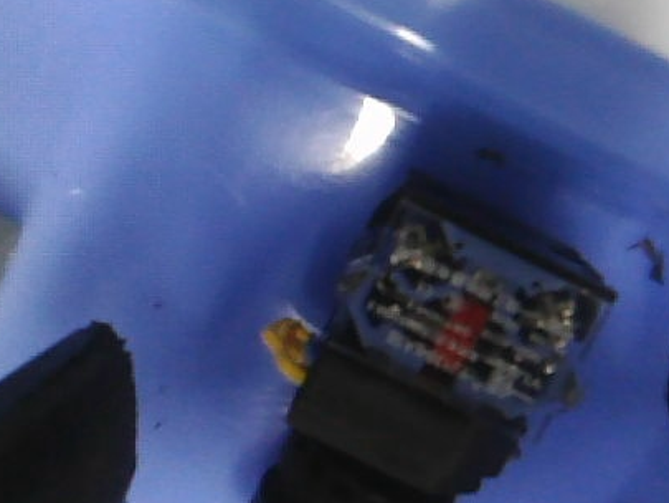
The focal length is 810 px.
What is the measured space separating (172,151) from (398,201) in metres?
0.049

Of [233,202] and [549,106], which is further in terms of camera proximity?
[233,202]

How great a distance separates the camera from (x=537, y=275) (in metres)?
0.111

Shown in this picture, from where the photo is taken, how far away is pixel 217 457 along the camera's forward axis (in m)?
0.157

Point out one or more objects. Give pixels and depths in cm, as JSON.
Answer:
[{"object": "button", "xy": [400, 427], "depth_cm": 11.7}]

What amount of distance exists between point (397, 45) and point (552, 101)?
0.025m

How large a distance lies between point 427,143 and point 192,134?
41 millimetres

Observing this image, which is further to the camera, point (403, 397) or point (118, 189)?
point (118, 189)

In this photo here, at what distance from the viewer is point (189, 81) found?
141 mm

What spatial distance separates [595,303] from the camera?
4.38 inches

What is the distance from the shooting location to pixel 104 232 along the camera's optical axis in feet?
0.490

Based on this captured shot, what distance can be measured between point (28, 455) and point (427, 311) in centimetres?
5.3

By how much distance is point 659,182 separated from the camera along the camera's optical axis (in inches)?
4.89

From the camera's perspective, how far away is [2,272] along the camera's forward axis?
0.151 meters

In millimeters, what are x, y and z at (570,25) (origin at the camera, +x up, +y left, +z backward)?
(31, -33, -109)

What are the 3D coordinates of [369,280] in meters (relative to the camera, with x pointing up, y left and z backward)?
(-0.004, -0.005, -0.115)

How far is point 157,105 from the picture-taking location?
0.470 ft
